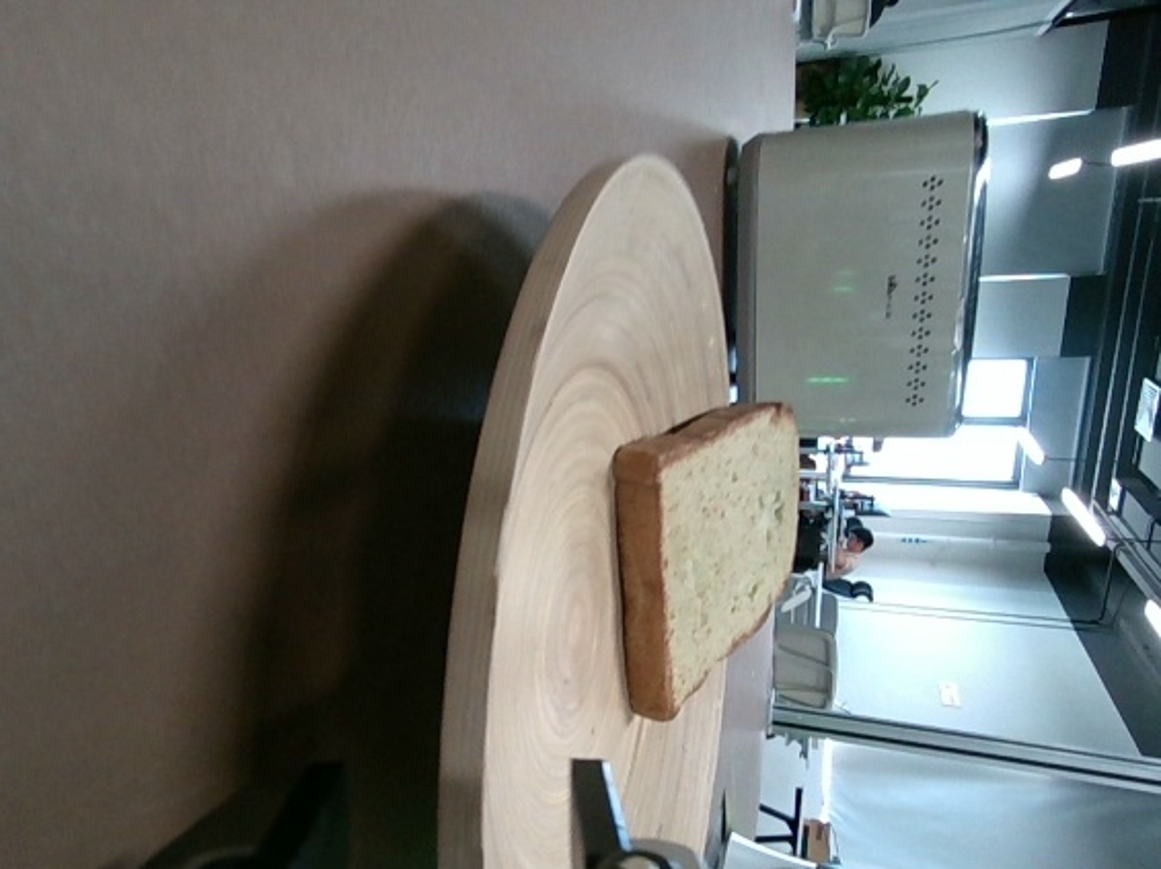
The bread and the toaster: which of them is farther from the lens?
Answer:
toaster
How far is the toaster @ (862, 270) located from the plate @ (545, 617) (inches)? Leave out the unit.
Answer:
19.3
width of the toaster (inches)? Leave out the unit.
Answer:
6.8
